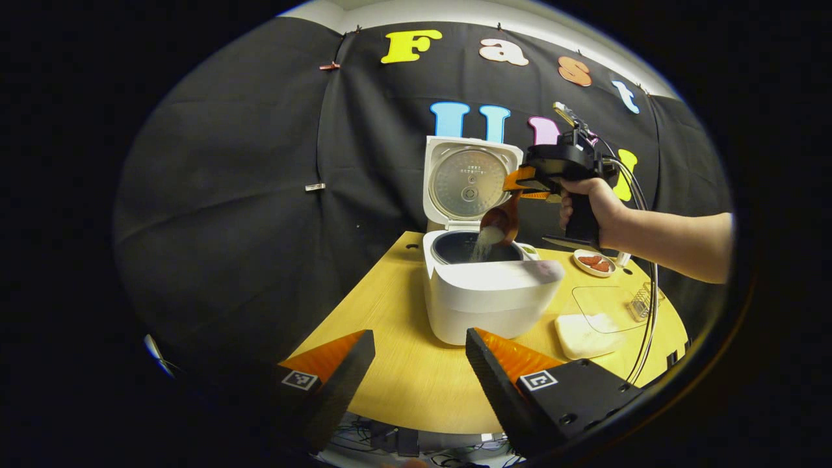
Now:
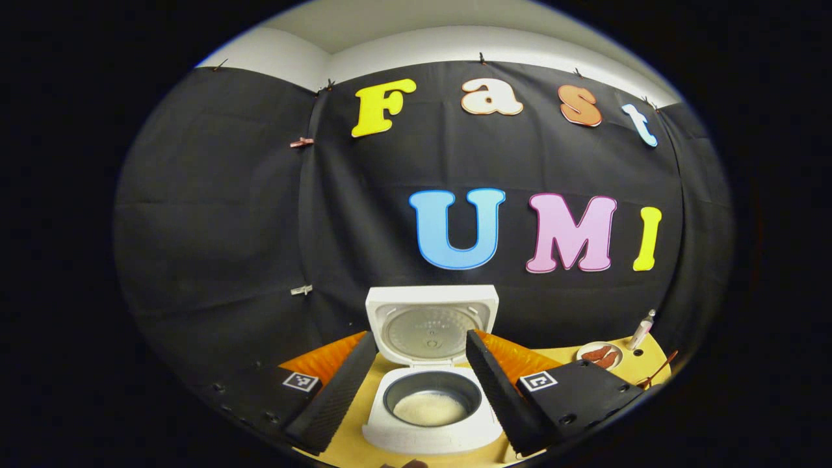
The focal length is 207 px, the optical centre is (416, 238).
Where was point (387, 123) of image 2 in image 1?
[415, 56]
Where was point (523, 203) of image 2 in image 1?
[524, 120]
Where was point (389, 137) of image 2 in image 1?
[414, 65]
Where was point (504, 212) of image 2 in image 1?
[509, 124]
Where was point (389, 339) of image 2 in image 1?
[434, 190]
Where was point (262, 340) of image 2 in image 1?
[272, 242]
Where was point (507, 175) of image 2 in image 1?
[513, 101]
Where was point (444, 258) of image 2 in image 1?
hidden
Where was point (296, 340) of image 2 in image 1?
[304, 244]
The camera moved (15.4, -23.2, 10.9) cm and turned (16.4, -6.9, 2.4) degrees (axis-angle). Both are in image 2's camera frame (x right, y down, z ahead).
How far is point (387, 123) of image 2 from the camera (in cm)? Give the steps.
Same point in image 1: (415, 56)
Lens distortion: too large to triangulate
Estimated depth ≈ 70.8 cm
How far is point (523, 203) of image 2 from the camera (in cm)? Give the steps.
Same point in image 1: (524, 120)
Lens distortion: too large to triangulate
Estimated depth ≈ 62.2 cm
